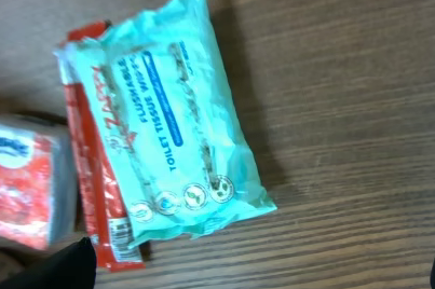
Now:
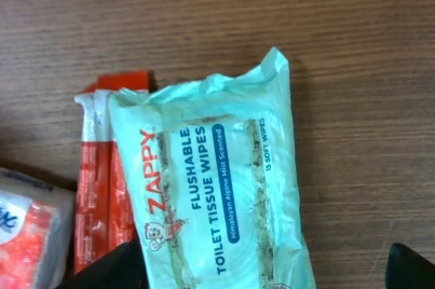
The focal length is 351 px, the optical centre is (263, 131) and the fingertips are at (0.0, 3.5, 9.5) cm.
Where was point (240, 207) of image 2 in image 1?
[178, 117]
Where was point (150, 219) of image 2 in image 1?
[109, 133]
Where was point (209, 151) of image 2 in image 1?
[144, 74]
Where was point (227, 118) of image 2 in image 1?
[153, 45]
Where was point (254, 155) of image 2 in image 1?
[179, 73]
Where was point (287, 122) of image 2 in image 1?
[209, 41]
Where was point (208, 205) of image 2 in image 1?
[153, 118]
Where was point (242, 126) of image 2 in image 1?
[166, 50]
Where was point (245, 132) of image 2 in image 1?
[168, 54]
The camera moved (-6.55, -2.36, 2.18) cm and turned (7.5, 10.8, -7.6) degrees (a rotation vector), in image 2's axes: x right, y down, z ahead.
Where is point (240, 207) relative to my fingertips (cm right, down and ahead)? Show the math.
Same point in image 1: (178, 117)
Lens distortion: small
With the camera's turn undone = (178, 117) rotated by (-7.5, -10.8, 7.6) degrees = (103, 147)
Parallax in x = 103 − 240 = -137 px
Pixels from centre = 103 − 263 = -160 px
Depth = (focal length × move right − pixels from centre × move ahead) ÷ parallax = (351 × (-6.55) − (-160) × 2.18) ÷ (-137) = (-2299.05 − (-348.8)) ÷ (-137) = -1950.25 ÷ (-137) = 14.2 cm
Right of the camera = (x − centre x) × depth ÷ focal length = (240 − 263) × 14.2 ÷ 351 = -0.9 cm
Down from the camera = (y − centre y) × depth ÷ focal length = (207 − 131) × 14.2 ÷ 351 = 3.1 cm
Offset = (right, down, depth) − fingertips = (-0.9, 3.1, 14.2) − (0.0, 3.5, 9.5) = (-0.9, -0.4, 4.7) cm
Would closing now pinch that exact spot? no
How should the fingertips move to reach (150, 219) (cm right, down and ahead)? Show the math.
Same point in image 1: (109, 133)
Lens distortion: small
With the camera's turn undone = (109, 133) rotated by (-7.5, -10.8, 7.6) degrees = (19, 154)
Parallax in x = 19 − 150 = -131 px
Pixels from centre = 19 − 263 = -244 px
Depth = (focal length × move right − pixels from centre × move ahead) ÷ parallax = (351 × (-6.55) − (-244) × 2.18) ÷ (-131) = (-2299.05 − (-531.92)) ÷ (-131) = -1767.13 ÷ (-131) = 13.5 cm
Right of the camera = (x − centre x) × depth ÷ focal length = (150 − 263) × 13.5 ÷ 351 = -4.3 cm
Down from the camera = (y − centre y) × depth ÷ focal length = (219 − 131) × 13.5 ÷ 351 = 3.4 cm
Offset = (right, down, depth) − fingertips = (-4.3, 3.4, 13.5) − (0.0, 3.5, 9.5) = (-4.3, -0.1, 4.0) cm
Would closing now pinch that exact spot? no
